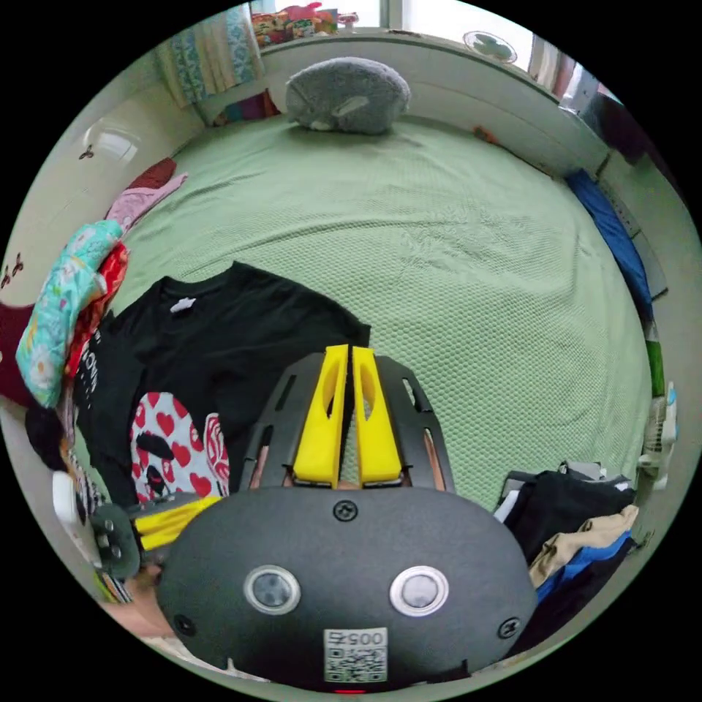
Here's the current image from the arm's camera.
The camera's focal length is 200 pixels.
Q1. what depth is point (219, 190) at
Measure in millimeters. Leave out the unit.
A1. 354

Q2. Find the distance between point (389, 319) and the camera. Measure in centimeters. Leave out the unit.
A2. 24.0

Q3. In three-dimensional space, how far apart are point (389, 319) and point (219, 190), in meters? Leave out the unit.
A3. 0.555

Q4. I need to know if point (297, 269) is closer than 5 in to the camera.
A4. Nope.

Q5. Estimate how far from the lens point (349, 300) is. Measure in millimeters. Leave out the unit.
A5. 251

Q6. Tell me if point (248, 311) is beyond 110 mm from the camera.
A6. Yep.

